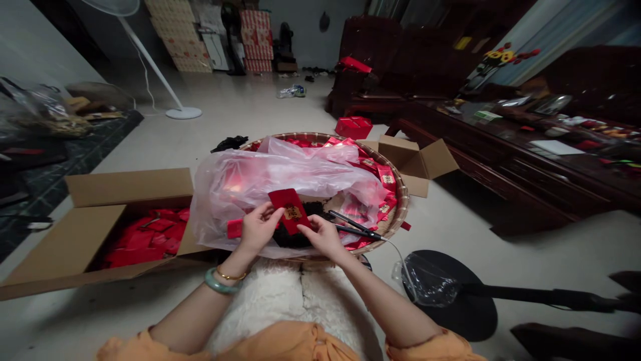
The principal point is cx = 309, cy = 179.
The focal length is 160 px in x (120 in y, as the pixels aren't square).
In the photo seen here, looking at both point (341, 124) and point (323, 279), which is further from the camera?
point (341, 124)

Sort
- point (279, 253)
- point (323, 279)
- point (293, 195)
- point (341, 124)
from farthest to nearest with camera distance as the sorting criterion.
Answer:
point (341, 124) > point (323, 279) > point (279, 253) > point (293, 195)

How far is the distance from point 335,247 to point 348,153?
0.402 meters

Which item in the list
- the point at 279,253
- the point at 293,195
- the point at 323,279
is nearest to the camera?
the point at 293,195

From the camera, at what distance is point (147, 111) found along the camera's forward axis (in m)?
1.634

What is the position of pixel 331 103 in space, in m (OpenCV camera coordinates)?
(0.286, -1.308, 2.016)

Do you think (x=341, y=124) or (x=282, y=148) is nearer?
(x=282, y=148)

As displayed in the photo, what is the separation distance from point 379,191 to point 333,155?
0.220 m

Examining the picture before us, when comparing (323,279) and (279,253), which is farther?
(323,279)

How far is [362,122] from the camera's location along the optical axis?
162.8 cm

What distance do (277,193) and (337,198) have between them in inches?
11.57

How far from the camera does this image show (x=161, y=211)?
0.664 m

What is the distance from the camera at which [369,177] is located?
46.0 cm

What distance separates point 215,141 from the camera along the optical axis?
1488 millimetres

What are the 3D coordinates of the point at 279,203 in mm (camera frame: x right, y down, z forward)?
(-60, 62, 317)

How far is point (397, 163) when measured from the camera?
3.766 ft

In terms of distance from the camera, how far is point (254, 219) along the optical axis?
0.938 ft

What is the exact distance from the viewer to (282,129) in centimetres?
183.0

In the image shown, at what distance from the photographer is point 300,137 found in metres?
0.751

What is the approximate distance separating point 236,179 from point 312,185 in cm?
17.8

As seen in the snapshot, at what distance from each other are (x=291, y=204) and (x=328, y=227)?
0.328 feet

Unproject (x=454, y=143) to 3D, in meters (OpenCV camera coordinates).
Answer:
(1.061, -0.352, 1.137)

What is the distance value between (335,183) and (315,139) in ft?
1.403
